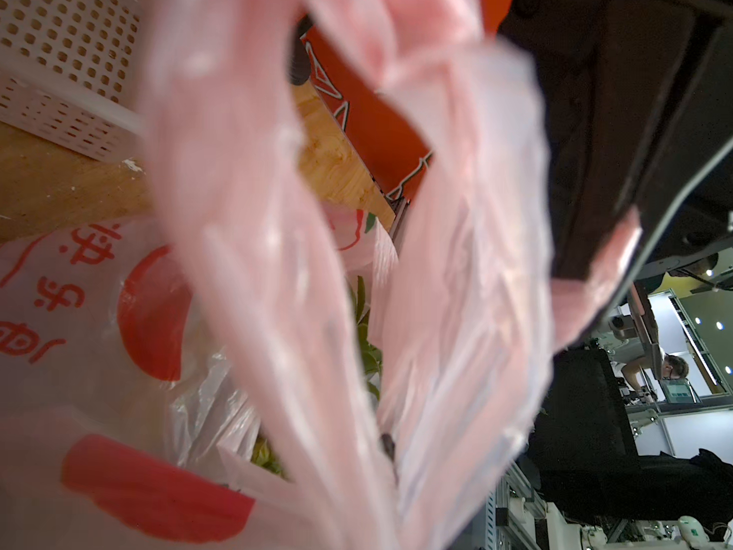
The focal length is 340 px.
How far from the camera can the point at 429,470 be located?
0.240ft

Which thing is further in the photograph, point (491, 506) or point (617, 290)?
point (491, 506)

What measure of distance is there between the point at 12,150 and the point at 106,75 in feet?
0.357

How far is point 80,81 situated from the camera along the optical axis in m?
0.304

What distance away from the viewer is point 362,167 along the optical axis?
2.164 feet

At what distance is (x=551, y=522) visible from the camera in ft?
2.707

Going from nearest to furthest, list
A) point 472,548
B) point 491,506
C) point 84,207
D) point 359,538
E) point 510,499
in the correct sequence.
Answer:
point 359,538, point 84,207, point 472,548, point 491,506, point 510,499

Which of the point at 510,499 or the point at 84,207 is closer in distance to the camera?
the point at 84,207

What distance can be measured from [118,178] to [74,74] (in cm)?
8.7

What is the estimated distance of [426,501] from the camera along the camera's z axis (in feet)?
0.243

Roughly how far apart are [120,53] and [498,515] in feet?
2.938

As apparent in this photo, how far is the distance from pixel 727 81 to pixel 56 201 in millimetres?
377

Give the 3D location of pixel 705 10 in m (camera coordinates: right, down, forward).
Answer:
(0.086, -0.063, 0.075)

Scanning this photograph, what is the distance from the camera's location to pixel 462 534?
1.864ft

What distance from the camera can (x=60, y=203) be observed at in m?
0.274

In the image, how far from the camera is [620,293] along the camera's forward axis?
76 mm

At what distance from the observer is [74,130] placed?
254mm

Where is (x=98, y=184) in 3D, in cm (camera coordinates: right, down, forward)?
(-21.8, -7.1, 29.7)

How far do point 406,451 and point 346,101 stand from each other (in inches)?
27.89

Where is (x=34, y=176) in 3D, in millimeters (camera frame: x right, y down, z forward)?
(-239, -68, 266)

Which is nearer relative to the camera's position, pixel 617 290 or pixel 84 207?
pixel 617 290

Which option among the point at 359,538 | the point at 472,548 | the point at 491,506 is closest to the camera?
the point at 359,538

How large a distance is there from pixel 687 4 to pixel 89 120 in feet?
1.018
